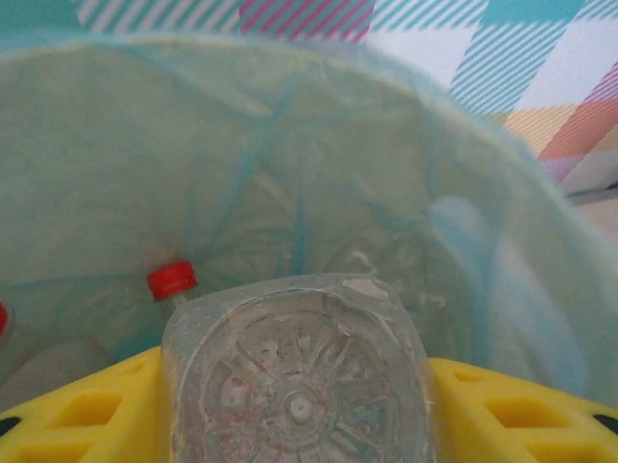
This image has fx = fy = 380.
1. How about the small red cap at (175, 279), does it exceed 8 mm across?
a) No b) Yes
b
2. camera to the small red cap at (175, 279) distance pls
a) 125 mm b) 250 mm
b
